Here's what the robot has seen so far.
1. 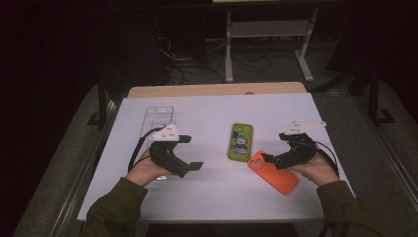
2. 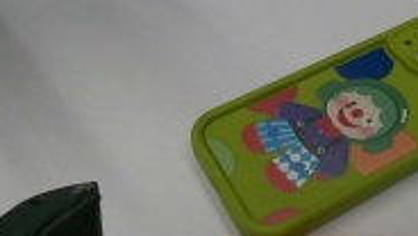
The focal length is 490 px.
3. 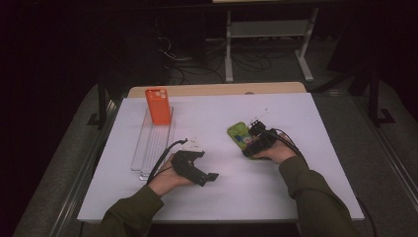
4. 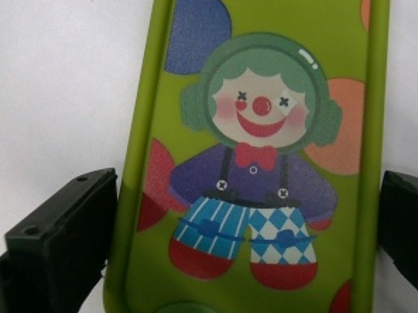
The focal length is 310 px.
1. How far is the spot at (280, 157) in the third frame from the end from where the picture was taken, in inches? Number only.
8.4
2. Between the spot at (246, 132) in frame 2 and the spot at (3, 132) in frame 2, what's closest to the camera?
spot at (246, 132) in frame 2
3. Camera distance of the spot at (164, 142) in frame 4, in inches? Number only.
3.3
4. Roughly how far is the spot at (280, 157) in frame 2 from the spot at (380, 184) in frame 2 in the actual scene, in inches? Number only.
1.8
